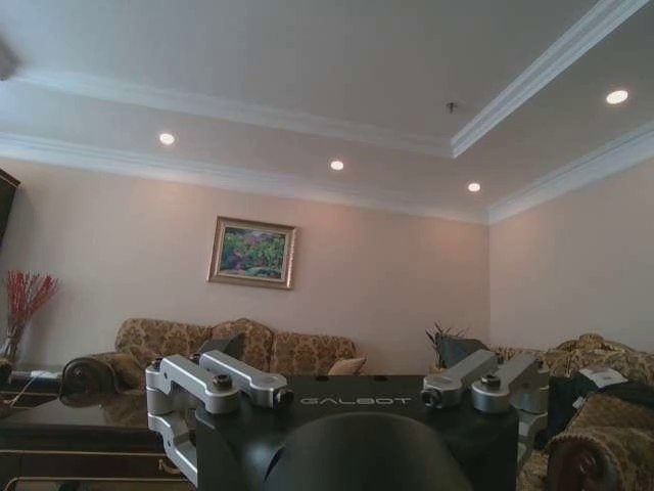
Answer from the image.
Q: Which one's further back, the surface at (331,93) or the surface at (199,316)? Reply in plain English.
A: Of the surface at (331,93) and the surface at (199,316), the more remote from the camera is the surface at (199,316).
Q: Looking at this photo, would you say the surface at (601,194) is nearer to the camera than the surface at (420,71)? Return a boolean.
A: False
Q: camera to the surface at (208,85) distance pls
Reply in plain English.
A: The camera is separated from the surface at (208,85) by 9.2 ft.
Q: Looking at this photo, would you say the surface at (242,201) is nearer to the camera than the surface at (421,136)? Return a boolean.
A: False
